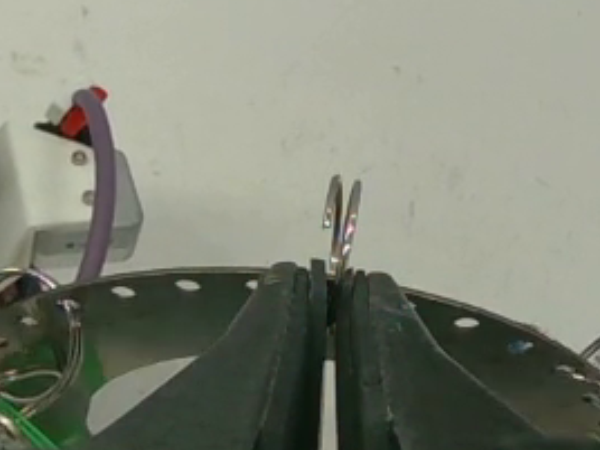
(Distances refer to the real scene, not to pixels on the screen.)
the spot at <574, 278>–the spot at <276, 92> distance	21.6 centimetres.
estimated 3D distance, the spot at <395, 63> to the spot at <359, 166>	8.9 centimetres.
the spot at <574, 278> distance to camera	55.9 centimetres.
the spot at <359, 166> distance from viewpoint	59.1 centimetres.
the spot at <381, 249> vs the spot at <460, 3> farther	The spot at <460, 3>.
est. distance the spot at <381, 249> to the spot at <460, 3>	21.2 centimetres.
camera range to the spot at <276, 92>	61.8 centimetres.
